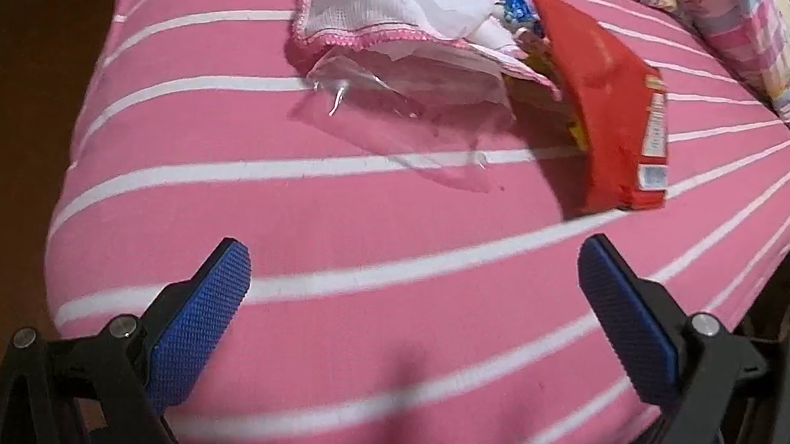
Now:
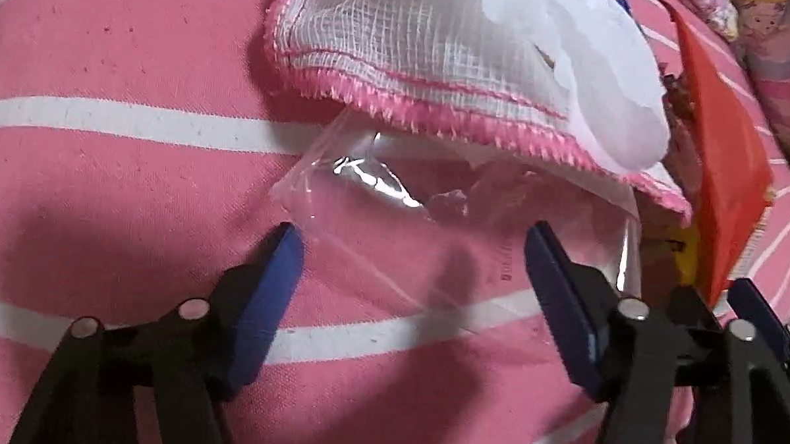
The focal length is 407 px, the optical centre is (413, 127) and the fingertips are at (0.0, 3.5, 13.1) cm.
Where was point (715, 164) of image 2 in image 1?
[568, 57]
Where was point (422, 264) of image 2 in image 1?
[389, 131]
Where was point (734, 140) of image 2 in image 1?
[582, 41]
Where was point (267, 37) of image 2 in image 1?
[294, 36]
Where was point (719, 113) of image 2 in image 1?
[565, 26]
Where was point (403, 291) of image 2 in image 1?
[380, 142]
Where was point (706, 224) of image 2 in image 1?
[575, 100]
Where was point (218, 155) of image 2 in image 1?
[279, 92]
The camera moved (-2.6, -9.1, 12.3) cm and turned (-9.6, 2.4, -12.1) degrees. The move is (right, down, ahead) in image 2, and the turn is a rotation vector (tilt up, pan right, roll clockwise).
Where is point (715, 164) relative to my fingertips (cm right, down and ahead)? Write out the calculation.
Same point in image 1: (568, 57)
Lens distortion: too large to triangulate
Depth by eye ≈ 15.1 cm
Right of the camera ≈ 14.1 cm
Down from the camera ≈ 1.7 cm
Offset = (right, down, depth) - fingertips = (14.1, 1.7, 15.1) - (0.0, 3.5, 13.1) = (14.1, -1.8, 2.0) cm
Between the fingers? no
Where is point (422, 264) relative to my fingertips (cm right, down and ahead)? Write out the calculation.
Same point in image 1: (389, 131)
Lens distortion: small
With the camera's turn undone = (389, 131) rotated by (9.6, -2.4, 12.1) degrees = (378, 56)
Shift in y = 56 - 264 = -208 px
Pixels from centre = 56 - 127 = -71 px
Depth = (focal length * move down - pixels from centre * move ahead) / shift = (407 * (-9.1) - (-71) * 12.3) / (-208) = (-3703.7 - (-873.3)) / (-208) = -2830.4 / (-208) = 13.6 cm
Right of the camera ≈ 0.3 cm
Down from the camera ≈ 4.8 cm
Offset = (right, down, depth) - fingertips = (0.3, 4.8, 13.6) - (0.0, 3.5, 13.1) = (0.3, 1.3, 0.5) cm
Between the fingers? maybe
